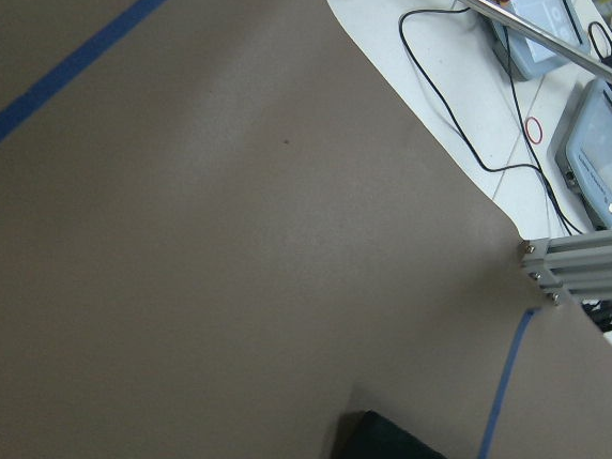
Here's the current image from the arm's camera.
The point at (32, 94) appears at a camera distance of 261 millimetres.
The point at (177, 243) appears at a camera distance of 291 millimetres.
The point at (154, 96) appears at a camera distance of 298 millimetres.
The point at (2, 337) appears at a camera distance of 237 millimetres.
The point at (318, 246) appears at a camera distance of 346 millimetres.
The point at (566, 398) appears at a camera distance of 476 millimetres.
